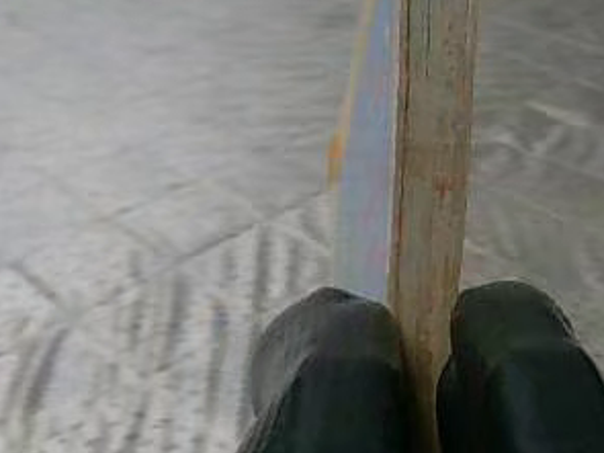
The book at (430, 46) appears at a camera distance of 86 mm.
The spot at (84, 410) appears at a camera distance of 552 mm.
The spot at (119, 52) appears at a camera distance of 1034 mm.
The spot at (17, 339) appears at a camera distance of 613 mm.
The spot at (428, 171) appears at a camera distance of 87 mm.
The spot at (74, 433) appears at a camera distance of 536 mm.
